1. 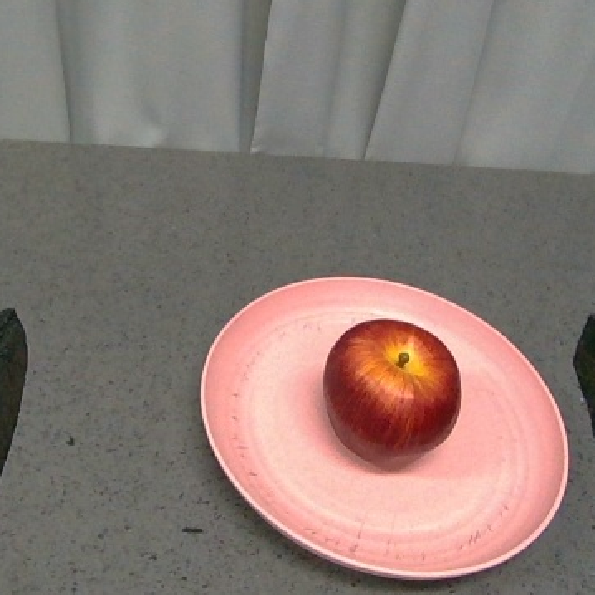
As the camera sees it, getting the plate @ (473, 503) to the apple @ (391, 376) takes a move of 2.0 inches to the left, 3.0 inches up and 0.5 inches back.
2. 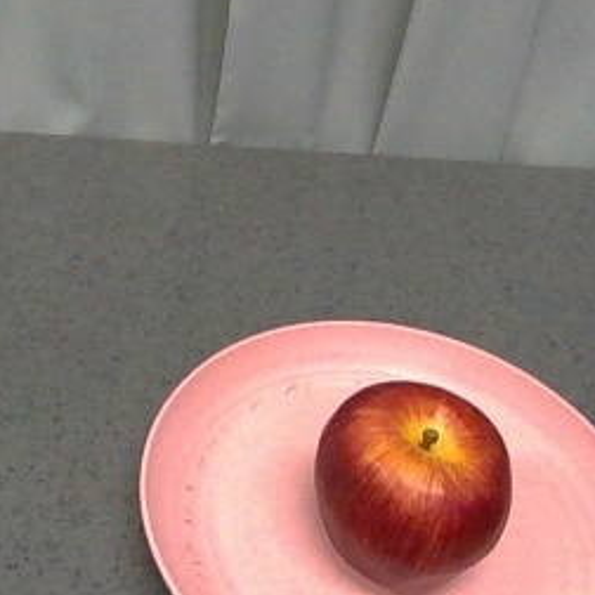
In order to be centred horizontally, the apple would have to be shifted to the left.
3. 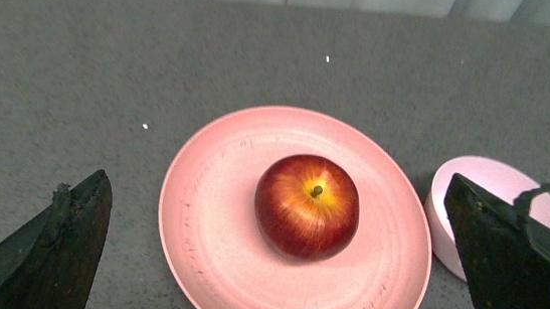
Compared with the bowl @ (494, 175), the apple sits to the left in the photo.
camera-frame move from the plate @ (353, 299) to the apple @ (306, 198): 1.7 inches to the left, 3.4 inches up and 1.1 inches back
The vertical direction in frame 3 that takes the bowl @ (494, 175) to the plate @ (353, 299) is down.
